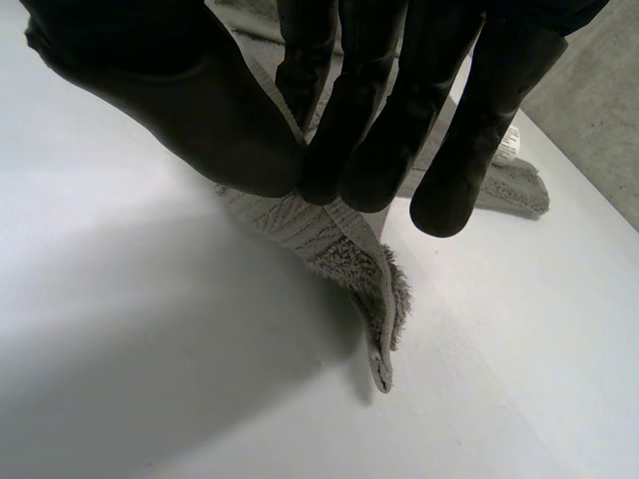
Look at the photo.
Which is the more distant of the point at [217, 206] and the point at [99, 249]?
Answer: The point at [217, 206]
Any idea how far the point at [296, 443] is from the point at [23, 103]? Roughly is fine.
Answer: Roughly 7 inches
The point at [406, 353] is how far from the camera? Roughly is fine.
Answer: Roughly 7 inches
Is the point at [23, 103] set back farther from the camera than the point at [62, 399]? Return a boolean.
Answer: True
is the camera less than 9 inches away from the point at [97, 338]
Return a boolean.
Answer: True
How much is the distance from the point at [62, 399] to the point at [99, 249]? Roughly is fine.
Answer: Roughly 2 inches
Is the gap between the camera and the point at [296, 443] smaller than 7.6 inches? Return a boolean.
Answer: True
